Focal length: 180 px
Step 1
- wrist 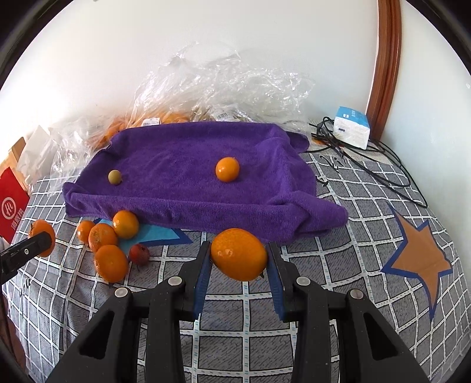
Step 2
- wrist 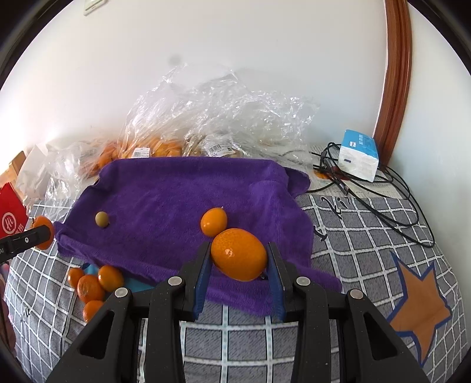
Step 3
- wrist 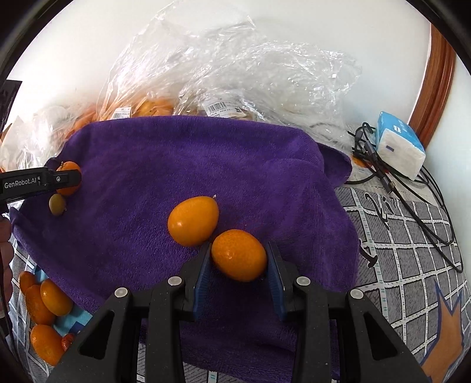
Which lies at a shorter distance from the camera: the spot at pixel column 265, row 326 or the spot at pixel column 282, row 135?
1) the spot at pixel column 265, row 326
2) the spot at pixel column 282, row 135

1)

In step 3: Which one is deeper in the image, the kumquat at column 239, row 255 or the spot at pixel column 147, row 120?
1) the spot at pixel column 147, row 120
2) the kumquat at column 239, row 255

1)

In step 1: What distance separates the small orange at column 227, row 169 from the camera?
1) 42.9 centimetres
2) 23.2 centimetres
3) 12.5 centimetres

2)

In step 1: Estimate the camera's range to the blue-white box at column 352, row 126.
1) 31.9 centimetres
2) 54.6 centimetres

1)

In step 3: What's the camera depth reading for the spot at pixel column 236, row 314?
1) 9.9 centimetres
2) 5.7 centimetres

1)

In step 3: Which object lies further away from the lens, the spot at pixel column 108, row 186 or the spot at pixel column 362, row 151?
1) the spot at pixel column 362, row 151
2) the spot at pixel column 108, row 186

1)

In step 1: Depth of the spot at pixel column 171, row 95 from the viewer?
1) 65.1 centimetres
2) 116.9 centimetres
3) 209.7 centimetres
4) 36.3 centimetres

4)

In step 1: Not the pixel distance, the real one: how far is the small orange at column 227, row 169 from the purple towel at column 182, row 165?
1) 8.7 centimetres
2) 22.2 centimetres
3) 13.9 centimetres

1)

